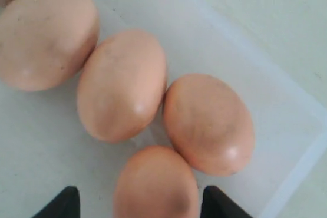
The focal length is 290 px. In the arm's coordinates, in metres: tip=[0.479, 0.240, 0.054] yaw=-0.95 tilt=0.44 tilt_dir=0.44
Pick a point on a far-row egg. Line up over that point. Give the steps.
Far-row egg: at (156, 206)
Where the gripper would land: (143, 203)
Gap right in the picture ~ 0.005 m
Gap up in the picture ~ -0.001 m
Picture right, in the arm's axes = (cos(yaw), sin(yaw)) = (cos(-0.95), sin(-0.95)) = (0.582, -0.813)
Picture up, in the arm's axes = (-sin(yaw), cos(yaw)) = (0.813, 0.582)
Move = gap right * picture right + gap up * picture up = 0.005 * (0.582, -0.813) + (-0.001) * (0.813, 0.582) = (0.002, -0.005) m
New position = tip + move = (0.479, 0.240) + (0.002, -0.005) = (0.481, 0.235) m
Length of the move = sqrt(0.002**2 + (-0.005)**2) = 0.005 m
Lined up already (within 0.02 m)? 0.005 < 0.02, so yes
